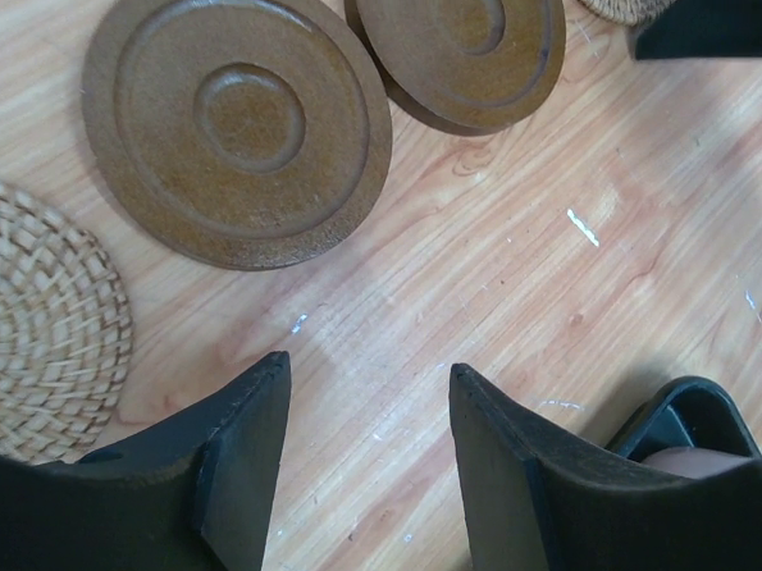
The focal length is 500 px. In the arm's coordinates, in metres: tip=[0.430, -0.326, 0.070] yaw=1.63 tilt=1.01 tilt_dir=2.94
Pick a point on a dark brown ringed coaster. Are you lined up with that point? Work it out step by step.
Dark brown ringed coaster: at (469, 60)
Spot straight below the gripper: (319, 361)
Error right in the picture ≈ 0.061 m
Error up in the picture ≈ 0.134 m
Picture right, in the arm's axes = (cos(yaw), sin(yaw)) = (cos(1.63), sin(1.63)) = (-0.059, 0.998)
Picture up, in the arm's axes = (-sin(yaw), cos(yaw)) = (-0.998, -0.059)
Move = error right * picture right + error up * picture up = 0.061 * (-0.059, 0.998) + 0.134 * (-0.998, -0.059) = (-0.137, 0.053) m
New position = tip + move = (0.430, -0.326) + (-0.137, 0.053) = (0.293, -0.273) m
Length of the move = sqrt((-0.137)^2 + 0.053^2) = 0.147 m
Lined up (within 0.02 m)? 0.147 >= 0.02, so no
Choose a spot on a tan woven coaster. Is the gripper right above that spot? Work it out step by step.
Tan woven coaster: at (42, 320)
Spot straight below the gripper: (319, 361)
Error right in the picture ≈ -0.093 m
Error up in the picture ≈ 0.012 m
Picture right, in the arm's axes = (cos(yaw), sin(yaw)) = (cos(1.63), sin(1.63)) = (-0.059, 0.998)
Picture up, in the arm's axes = (-sin(yaw), cos(yaw)) = (-0.998, -0.059)
Move = error right * picture right + error up * picture up = -0.093 * (-0.059, 0.998) + 0.012 * (-0.998, -0.059) = (-0.006, -0.094) m
New position = tip + move = (0.430, -0.326) + (-0.006, -0.094) = (0.424, -0.420) m
Length of the move = sqrt((-0.006)^2 + (-0.094)^2) = 0.094 m
Lined up (within 0.02 m)? 0.094 >= 0.02, so no
